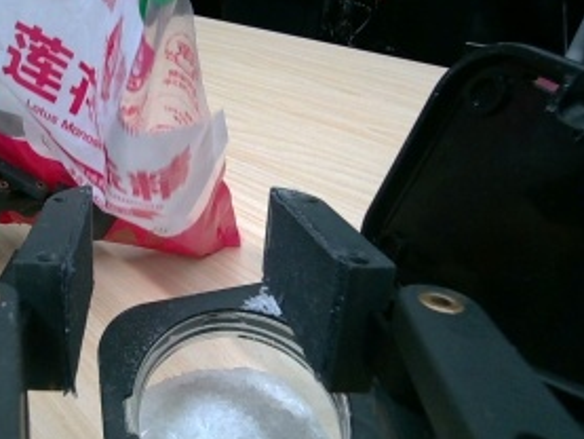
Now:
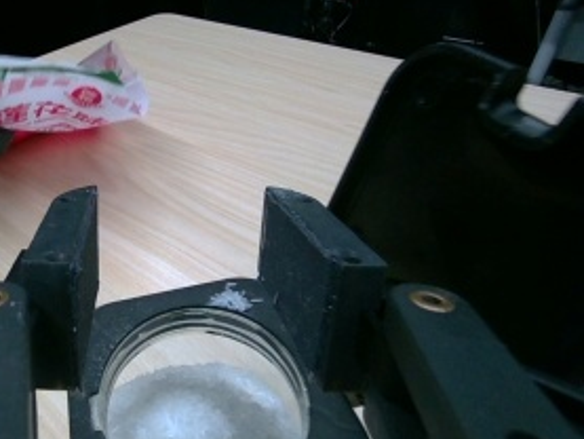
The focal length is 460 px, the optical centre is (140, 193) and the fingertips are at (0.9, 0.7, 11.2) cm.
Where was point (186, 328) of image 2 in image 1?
[218, 331]
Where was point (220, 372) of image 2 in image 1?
[248, 377]
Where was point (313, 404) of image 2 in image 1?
[353, 413]
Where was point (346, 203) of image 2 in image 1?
[386, 211]
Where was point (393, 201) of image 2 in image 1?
[441, 208]
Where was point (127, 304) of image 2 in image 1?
[158, 306]
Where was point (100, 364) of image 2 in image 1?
[133, 366]
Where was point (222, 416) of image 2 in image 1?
[254, 423]
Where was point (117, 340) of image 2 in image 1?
[149, 342]
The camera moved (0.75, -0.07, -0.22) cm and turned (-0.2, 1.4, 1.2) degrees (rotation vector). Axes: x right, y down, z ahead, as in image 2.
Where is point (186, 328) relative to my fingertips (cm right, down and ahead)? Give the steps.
Match in image 1: (218, 331)
Lens distortion: small
Without the rotation = (218, 331) rotated by (0.2, -1.4, -1.2) degrees = (209, 327)
Shift in x = 209 - 186 = 23 px
Pixels from centre = 209 - 140 = 69 px
Depth = (focal length * move right - pixels from centre * move ahead) / shift = (460 * 0.75 - 69 * (-0.22)) / 23 = (345 - (-15.18)) / 23 = 360.18 / 23 = 15.7 cm
Right of the camera = (x - centre x) * depth / focal length = (186 - 140) * 15.7 / 460 = 1.6 cm
Down from the camera = (y - centre y) * depth / focal length = (328 - 193) * 15.7 / 460 = 4.6 cm
From the fingertips = (right, down, depth) - fingertips = (1.6, 4.6, 15.7) - (0.9, 0.7, 11.2) = (0.7, 3.9, 4.5) cm
Would the fingertips close on that exact spot? no
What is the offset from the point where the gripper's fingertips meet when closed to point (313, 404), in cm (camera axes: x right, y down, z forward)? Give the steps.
Match in image 1: (353, 413)
Lens distortion: small
Without the rotation = (353, 413) rotated by (0.2, -1.4, -1.2) degrees = (344, 404)
Shift in x = 344 - 313 = 31 px
Pixels from centre = 344 - 140 = 204 px
Depth = (focal length * move right - pixels from centre * move ahead) / shift = (460 * 0.75 - 204 * (-0.22)) / 31 = (345 - (-44.88)) / 31 = 389.88 / 31 = 12.6 cm
Right of the camera = (x - centre x) * depth / focal length = (313 - 140) * 12.6 / 460 = 4.7 cm
Down from the camera = (y - centre y) * depth / focal length = (404 - 193) * 12.6 / 460 = 5.8 cm
From the fingertips = (right, down, depth) - fingertips = (4.7, 5.8, 12.6) - (0.9, 0.7, 11.2) = (3.8, 5.1, 1.4) cm
Would the fingertips close on that exact spot? no
